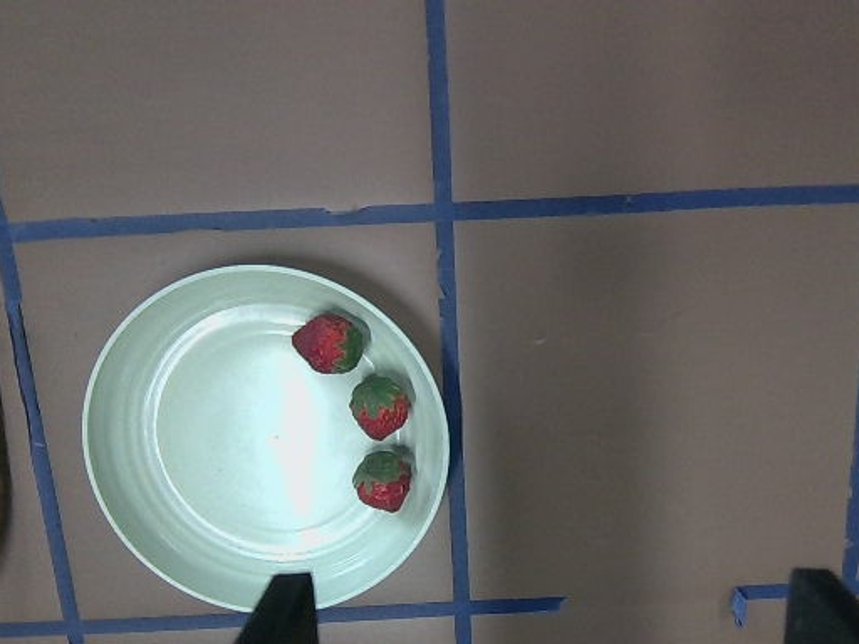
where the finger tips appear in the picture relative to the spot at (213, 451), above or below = below
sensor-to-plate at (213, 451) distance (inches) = 18
